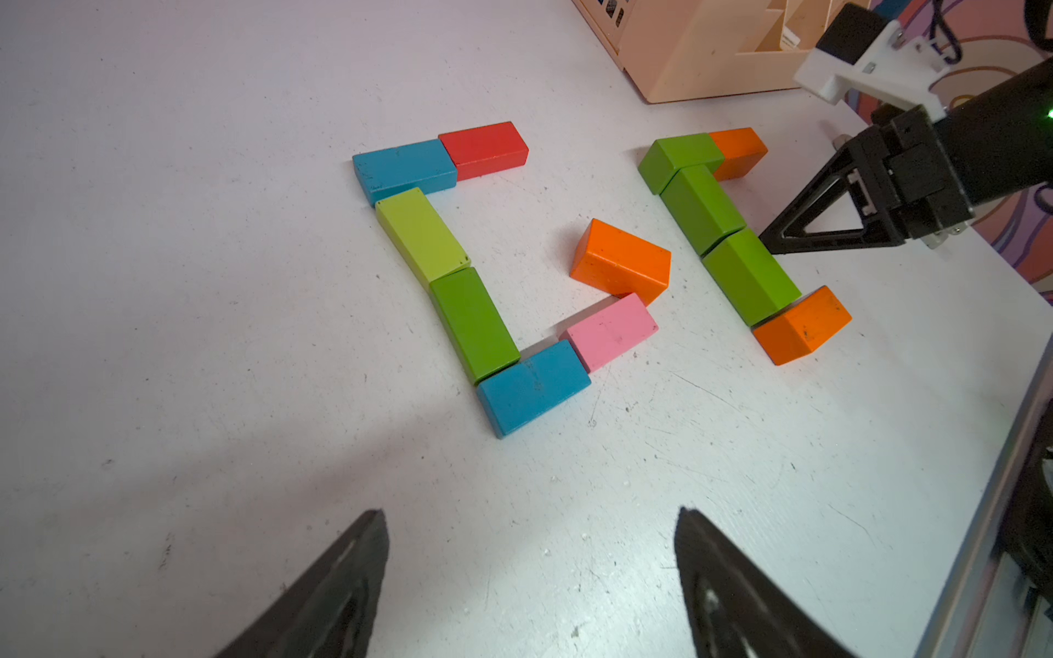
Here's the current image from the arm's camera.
For this image, determine the depth of the desk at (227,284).
[A] 398 millimeters
[B] 97 millimeters
[C] 196 millimeters
Answer:
C
How far does the spare orange block at (621,262) extend at its longest?
[A] 38 millimeters
[B] 176 millimeters
[C] 106 millimeters
[D] 64 millimeters
Answer:
D
Hey, how wide's the pink block at (613,330)?
[A] 13 millimeters
[B] 3 millimeters
[C] 29 millimeters
[D] 6 millimeters
Answer:
C
